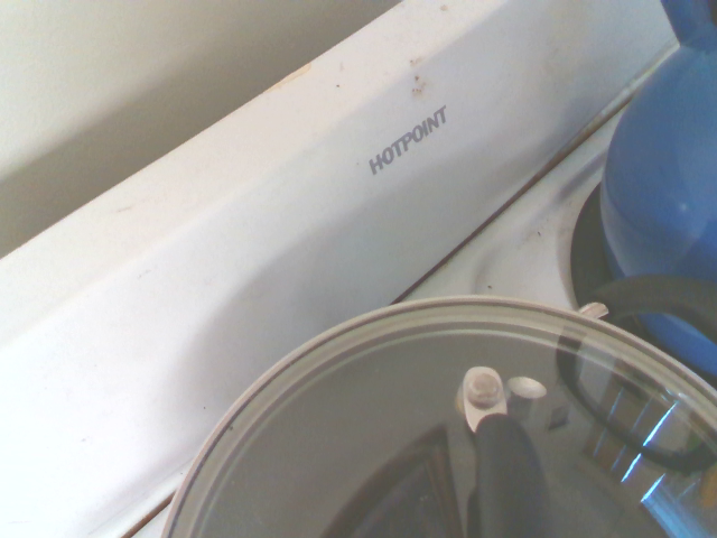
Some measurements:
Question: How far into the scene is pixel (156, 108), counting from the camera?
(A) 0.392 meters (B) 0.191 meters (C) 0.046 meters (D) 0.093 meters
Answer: A

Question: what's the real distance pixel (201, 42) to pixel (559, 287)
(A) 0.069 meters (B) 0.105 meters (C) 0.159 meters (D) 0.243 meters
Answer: D

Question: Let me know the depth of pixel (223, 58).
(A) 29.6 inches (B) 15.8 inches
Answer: B

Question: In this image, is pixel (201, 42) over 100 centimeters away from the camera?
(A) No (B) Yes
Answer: A

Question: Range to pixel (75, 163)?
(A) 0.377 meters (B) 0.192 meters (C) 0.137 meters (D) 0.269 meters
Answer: A

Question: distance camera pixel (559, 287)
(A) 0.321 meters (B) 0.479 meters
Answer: A

